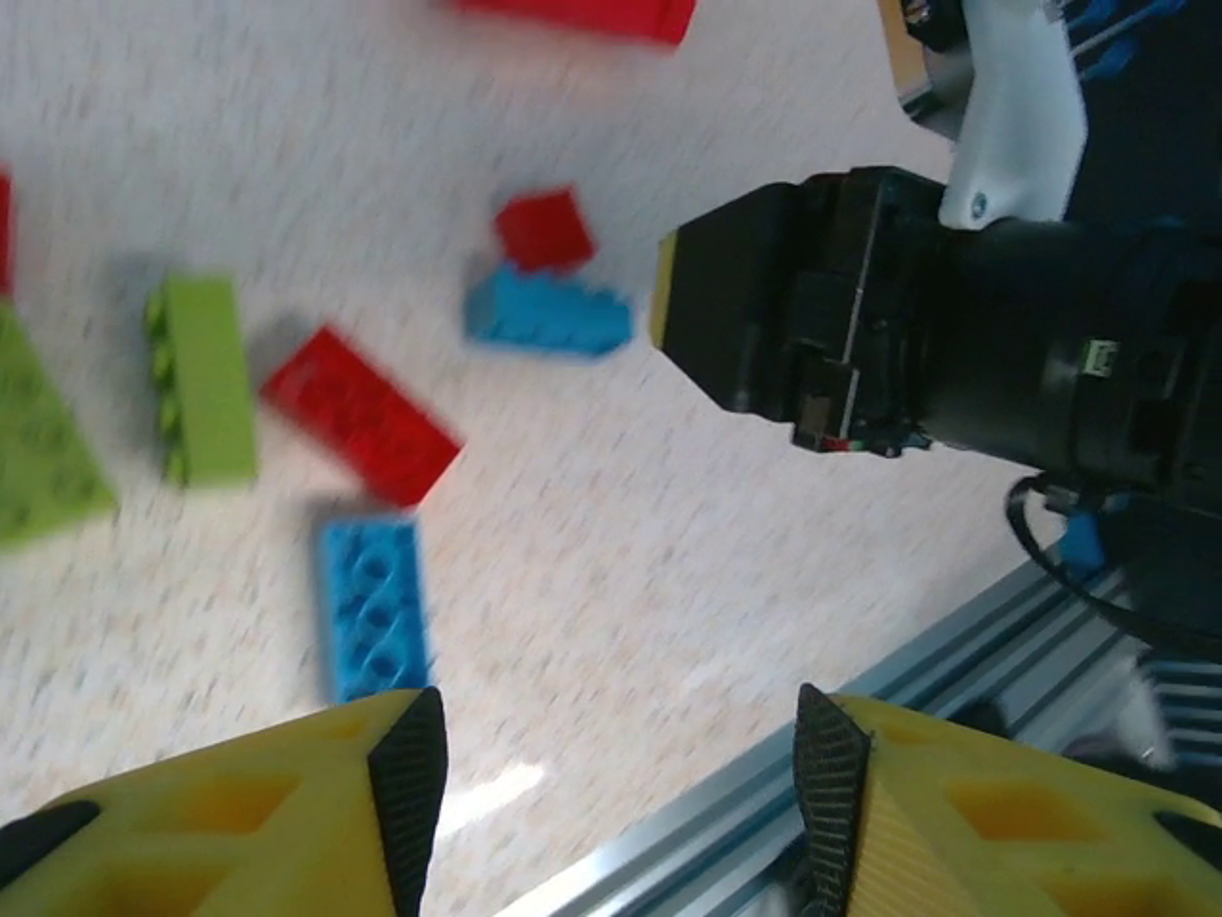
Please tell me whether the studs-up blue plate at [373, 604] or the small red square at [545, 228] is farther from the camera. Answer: the small red square
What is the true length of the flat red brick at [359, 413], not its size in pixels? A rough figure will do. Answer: 6 cm
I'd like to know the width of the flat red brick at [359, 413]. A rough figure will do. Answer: 3 cm
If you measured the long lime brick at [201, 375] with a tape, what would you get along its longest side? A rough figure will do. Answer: 6 cm
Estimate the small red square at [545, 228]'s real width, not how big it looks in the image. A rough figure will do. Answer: 4 cm
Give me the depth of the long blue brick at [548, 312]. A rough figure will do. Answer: 29 cm
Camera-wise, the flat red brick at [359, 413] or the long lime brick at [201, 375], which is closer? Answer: the long lime brick
